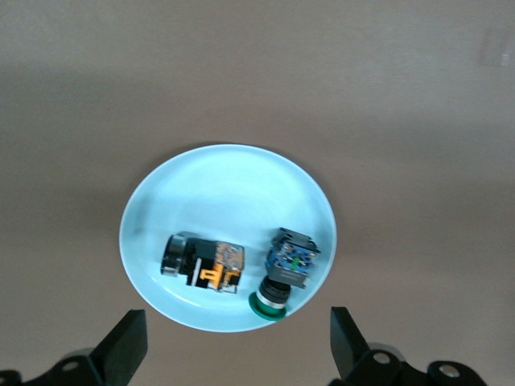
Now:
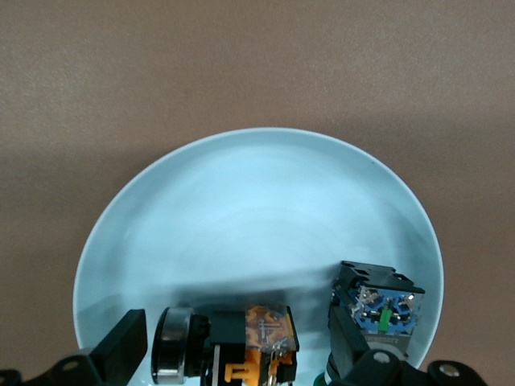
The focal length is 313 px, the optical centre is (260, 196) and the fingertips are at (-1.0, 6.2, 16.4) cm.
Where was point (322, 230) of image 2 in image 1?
[272, 207]
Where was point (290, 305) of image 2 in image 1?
[245, 246]
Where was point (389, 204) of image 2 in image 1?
[314, 200]
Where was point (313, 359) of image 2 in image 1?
[252, 282]
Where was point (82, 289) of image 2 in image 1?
[125, 222]
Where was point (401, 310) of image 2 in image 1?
[305, 260]
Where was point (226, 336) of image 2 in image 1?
[204, 254]
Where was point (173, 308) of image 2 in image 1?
[176, 235]
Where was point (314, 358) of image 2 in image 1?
[253, 281]
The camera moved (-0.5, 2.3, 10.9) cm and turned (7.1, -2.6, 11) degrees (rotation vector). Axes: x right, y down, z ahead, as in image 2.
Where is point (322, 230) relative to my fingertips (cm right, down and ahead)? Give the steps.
Same point in image 1: (272, 207)
Lens distortion: small
Without the rotation = (272, 207) rotated by (-7.1, 2.6, -11) degrees = (292, 242)
Disparity in x = 292 - 322 = -30 px
Pixels from centre = 292 - 260 = 32 px
Depth = (focal length * move right - pixels from centre * move ahead) / disparity = (313 * (-0.5) - 32 * 10.9) / (-30) = (-156.5 - 348.8) / (-30) = -505.3 / (-30) = 16.8 cm
Right of the camera = (x - centre x) * depth / focal length = (322 - 260) * 16.8 / 313 = 3.3 cm
Down from the camera = (y - centre y) * depth / focal length = (230 - 196) * 16.8 / 313 = 1.8 cm
From the fingertips = (right, down, depth) - fingertips = (3.3, 1.8, 16.8) - (-1.0, 6.2, 16.4) = (4.3, -4.4, 0.4) cm
Would the fingertips close on that exact spot? no
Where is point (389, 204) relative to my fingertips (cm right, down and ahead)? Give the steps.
Same point in image 1: (314, 200)
Lens distortion: small
Without the rotation = (314, 200) rotated by (-7.1, 2.6, -11) degrees = (333, 227)
Disparity in x = 333 - 389 = -56 px
Pixels from centre = 333 - 260 = 73 px
Depth = (focal length * move right - pixels from centre * move ahead) / disparity = (313 * (-0.5) - 73 * 10.9) / (-56) = (-156.5 - 795.7) / (-56) = -952.2 / (-56) = 17.0 cm
Right of the camera = (x - centre x) * depth / focal length = (389 - 260) * 17.0 / 313 = 7.0 cm
Down from the camera = (y - centre y) * depth / focal length = (204 - 196) * 17.0 / 313 = 0.4 cm
From the fingertips = (right, down, depth) - fingertips = (7.0, 0.4, 17.0) - (-1.0, 6.2, 16.4) = (8.0, -5.8, 0.6) cm
Would the fingertips close on that exact spot? no
